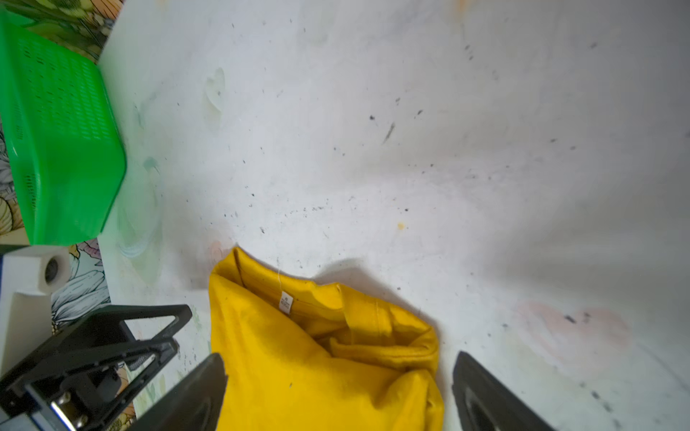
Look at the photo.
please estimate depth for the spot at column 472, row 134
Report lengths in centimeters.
11.5

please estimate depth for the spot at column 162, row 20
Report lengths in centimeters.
26.2

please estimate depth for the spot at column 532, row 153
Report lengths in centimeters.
10.3

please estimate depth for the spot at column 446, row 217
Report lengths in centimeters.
12.6

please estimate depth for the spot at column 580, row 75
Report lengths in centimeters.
9.2

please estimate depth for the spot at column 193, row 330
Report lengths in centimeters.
32.6

